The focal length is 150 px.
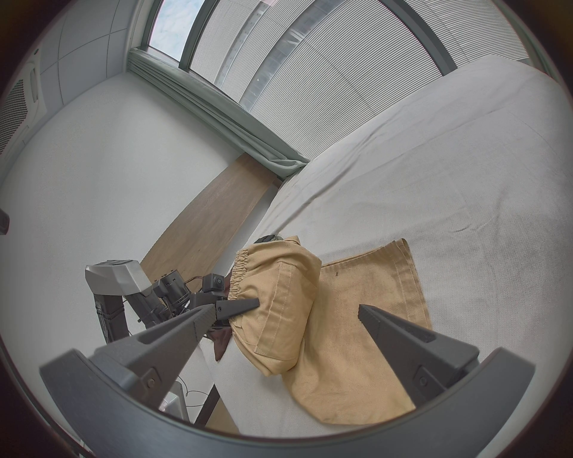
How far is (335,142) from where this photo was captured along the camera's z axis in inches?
40.84

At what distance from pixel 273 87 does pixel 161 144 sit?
3.239 feet

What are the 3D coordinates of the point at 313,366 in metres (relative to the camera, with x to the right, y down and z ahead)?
(0.045, 0.225, 0.201)

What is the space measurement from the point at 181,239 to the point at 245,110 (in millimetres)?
1099

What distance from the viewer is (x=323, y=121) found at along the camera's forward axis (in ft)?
3.251

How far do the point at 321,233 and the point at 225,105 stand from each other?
1.316m

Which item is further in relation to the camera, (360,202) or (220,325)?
(360,202)

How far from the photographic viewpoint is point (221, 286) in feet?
0.804

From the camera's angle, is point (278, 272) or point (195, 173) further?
point (195, 173)

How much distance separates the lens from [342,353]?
18.9cm

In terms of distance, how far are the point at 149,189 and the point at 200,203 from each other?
0.392 metres

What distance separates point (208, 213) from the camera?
1.022 metres

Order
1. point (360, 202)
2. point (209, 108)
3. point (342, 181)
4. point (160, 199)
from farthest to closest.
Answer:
point (209, 108)
point (160, 199)
point (342, 181)
point (360, 202)

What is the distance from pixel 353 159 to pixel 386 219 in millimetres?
424

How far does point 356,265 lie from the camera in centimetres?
27.2

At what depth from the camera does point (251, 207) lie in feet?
4.024

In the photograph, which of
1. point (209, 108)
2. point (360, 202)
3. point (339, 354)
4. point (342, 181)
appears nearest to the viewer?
point (339, 354)

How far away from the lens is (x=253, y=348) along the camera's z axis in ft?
0.504

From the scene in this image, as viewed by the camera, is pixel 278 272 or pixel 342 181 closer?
pixel 278 272

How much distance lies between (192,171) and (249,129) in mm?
568

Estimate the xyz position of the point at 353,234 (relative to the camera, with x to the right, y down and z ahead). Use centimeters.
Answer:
(15.5, 1.2, 33.7)

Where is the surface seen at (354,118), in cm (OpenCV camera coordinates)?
(48.4, -77.9, 88.8)

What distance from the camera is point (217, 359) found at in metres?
0.399
